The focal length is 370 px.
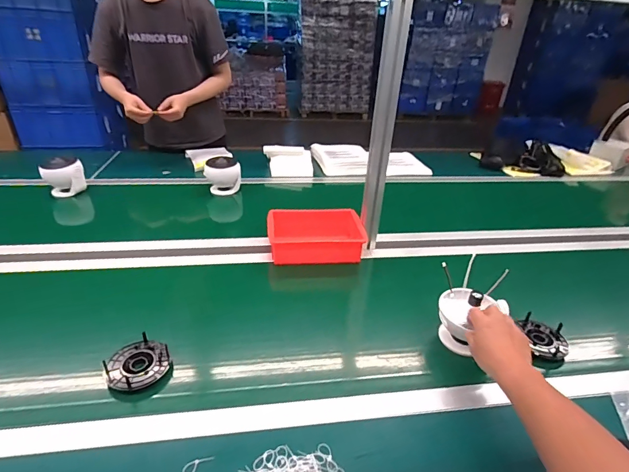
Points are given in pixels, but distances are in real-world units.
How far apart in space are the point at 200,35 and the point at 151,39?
0.173 meters

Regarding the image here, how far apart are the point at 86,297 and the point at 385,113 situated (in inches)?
33.13

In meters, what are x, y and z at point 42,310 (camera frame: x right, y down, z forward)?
(-0.614, 0.168, 0.838)

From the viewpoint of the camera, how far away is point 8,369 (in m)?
0.783

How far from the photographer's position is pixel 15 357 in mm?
795

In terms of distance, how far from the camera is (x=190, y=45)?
54.57 inches

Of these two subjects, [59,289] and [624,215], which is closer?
[59,289]

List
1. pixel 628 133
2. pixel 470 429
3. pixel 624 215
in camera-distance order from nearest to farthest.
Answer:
pixel 470 429 → pixel 628 133 → pixel 624 215

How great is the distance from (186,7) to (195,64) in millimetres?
189

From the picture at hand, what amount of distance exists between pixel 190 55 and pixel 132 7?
235 mm

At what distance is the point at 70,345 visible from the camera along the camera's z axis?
2.934 ft

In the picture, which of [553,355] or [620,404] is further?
[553,355]

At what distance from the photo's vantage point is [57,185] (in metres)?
1.182

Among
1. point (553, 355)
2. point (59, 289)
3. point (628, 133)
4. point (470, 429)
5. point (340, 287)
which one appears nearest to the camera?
point (470, 429)

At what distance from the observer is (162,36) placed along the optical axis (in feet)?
4.377

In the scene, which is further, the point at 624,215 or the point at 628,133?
the point at 624,215

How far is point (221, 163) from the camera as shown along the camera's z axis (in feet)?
3.988

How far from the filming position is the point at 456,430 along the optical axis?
0.576m

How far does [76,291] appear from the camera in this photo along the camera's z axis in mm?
893

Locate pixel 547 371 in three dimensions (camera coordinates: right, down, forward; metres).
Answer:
(0.458, 0.267, 0.731)

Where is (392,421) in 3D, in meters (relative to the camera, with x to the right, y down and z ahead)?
(0.124, 0.293, 0.586)

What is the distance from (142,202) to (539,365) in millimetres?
1796

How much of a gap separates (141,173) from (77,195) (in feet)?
0.964
